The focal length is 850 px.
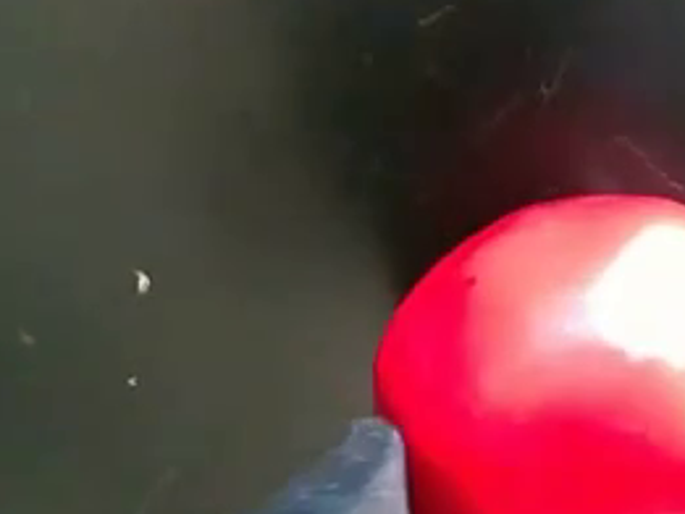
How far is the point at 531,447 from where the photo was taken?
8.9 centimetres

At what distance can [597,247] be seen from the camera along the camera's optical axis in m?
0.096

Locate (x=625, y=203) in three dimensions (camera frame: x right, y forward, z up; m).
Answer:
(0.036, 0.105, 0.007)

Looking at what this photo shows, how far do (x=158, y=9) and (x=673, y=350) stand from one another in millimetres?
90

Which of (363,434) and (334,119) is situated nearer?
(363,434)

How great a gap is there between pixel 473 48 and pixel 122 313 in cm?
7.2

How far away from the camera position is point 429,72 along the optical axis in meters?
0.132

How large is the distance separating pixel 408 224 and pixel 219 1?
0.042 meters

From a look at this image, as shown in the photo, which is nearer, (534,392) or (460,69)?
(534,392)

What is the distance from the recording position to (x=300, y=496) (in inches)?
3.26

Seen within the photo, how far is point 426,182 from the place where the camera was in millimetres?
138

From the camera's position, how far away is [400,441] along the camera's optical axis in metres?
0.096

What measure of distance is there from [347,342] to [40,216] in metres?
0.051

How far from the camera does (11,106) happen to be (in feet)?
0.469

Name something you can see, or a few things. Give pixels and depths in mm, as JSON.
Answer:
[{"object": "red tomato", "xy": [612, 439], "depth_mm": 87}]

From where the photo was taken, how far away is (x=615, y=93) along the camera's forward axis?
0.129 metres

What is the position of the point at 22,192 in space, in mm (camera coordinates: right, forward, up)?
(-47, 148, 9)

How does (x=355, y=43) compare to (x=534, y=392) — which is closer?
(x=534, y=392)
